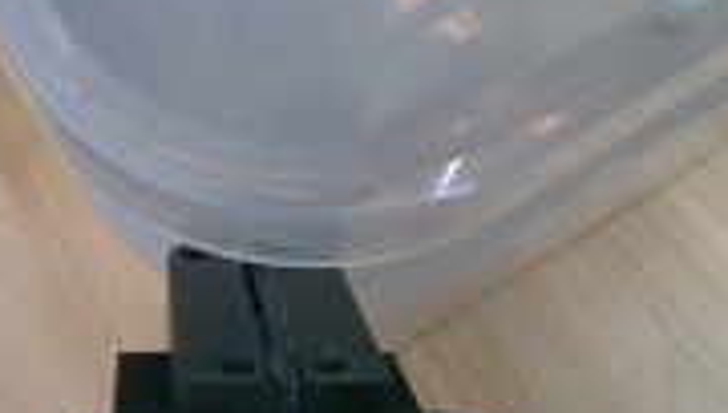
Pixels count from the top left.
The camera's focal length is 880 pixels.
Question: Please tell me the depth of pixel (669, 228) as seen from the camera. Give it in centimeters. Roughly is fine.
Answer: 22

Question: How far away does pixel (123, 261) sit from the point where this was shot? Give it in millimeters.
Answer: 216

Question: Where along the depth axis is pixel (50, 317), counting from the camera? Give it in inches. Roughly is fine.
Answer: 8

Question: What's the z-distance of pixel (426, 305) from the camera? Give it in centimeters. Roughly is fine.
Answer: 22

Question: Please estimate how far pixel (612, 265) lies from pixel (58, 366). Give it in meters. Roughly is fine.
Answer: 0.13

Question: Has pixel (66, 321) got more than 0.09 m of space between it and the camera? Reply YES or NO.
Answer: YES

